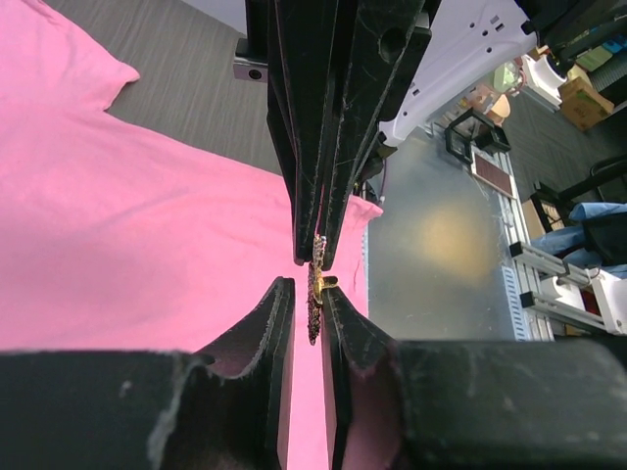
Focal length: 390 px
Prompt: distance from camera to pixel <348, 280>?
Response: About 55.2 centimeters.

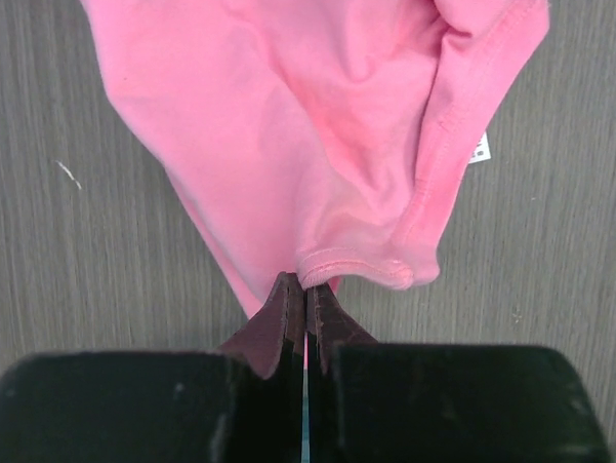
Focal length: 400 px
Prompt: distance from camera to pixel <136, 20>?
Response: About 21.3 centimeters.

